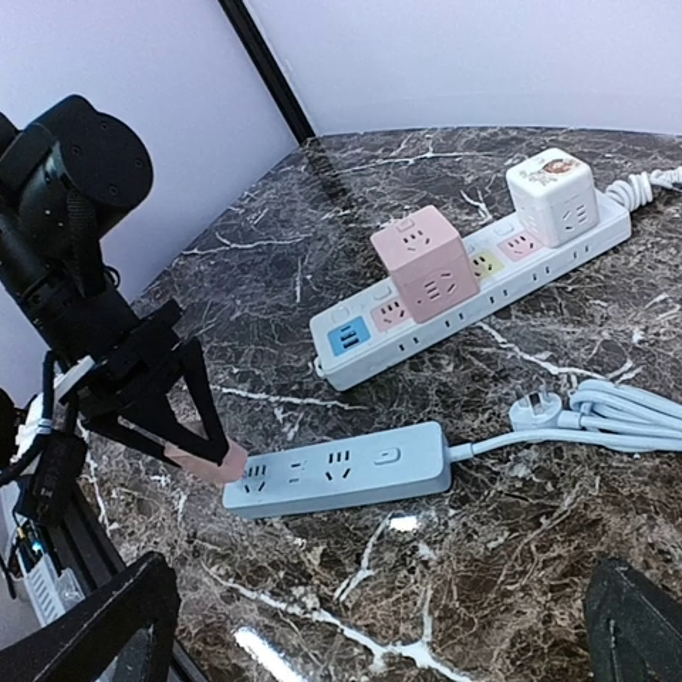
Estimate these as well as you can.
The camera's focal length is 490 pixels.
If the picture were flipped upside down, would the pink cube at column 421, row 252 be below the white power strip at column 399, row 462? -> yes
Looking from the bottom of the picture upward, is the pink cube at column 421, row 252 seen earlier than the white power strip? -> no
